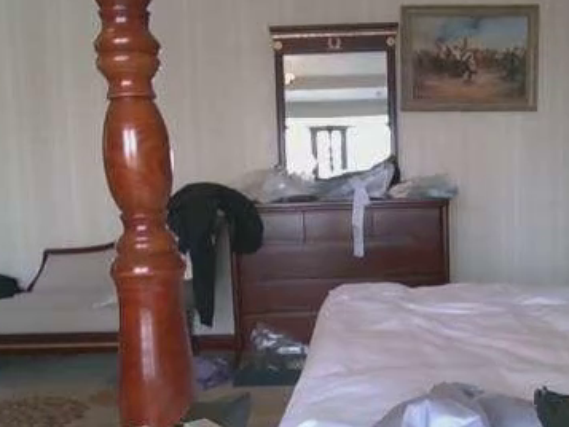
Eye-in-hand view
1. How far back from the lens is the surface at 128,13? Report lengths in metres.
Around 0.771 m.
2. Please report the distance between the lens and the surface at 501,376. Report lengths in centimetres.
Somewhere near 87.6 cm.
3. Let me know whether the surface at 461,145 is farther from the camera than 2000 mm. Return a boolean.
true
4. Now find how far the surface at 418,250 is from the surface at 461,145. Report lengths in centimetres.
They're about 83.6 cm apart.
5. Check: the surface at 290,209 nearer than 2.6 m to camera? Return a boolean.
false
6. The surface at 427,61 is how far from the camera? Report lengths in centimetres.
Somewhere near 373.3 cm.
